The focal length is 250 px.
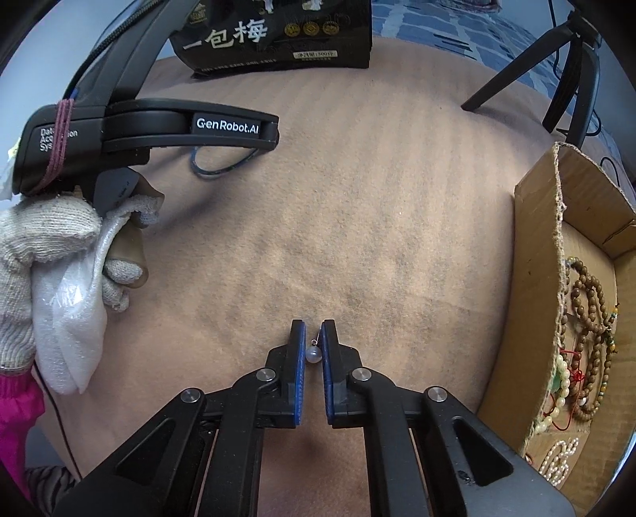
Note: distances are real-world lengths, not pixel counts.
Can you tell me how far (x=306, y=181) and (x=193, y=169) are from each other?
0.339ft

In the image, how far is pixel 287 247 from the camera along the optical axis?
0.477 feet

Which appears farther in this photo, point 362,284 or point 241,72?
point 241,72

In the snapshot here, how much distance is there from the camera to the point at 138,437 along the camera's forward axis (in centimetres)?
4.0

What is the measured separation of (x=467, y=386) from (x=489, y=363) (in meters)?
0.019

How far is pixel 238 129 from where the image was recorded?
0.096 metres

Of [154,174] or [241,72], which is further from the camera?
[241,72]

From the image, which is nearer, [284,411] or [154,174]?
[284,411]

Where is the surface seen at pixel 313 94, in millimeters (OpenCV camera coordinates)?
(0, -158, 189)

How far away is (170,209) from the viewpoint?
0.171 metres

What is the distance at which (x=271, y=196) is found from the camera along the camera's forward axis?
6.23 inches

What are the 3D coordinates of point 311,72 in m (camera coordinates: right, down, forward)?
(-0.002, -0.203, 0.202)

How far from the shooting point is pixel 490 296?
0.118 m

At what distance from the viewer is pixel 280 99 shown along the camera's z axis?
192mm

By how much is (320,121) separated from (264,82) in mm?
103

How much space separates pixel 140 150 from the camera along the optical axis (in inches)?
2.93

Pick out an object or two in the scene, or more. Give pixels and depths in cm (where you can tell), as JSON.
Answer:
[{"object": "open cardboard box", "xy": [532, 278]}, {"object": "small pearl earring", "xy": [312, 353], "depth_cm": 11.9}]

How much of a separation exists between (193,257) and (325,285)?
92 millimetres
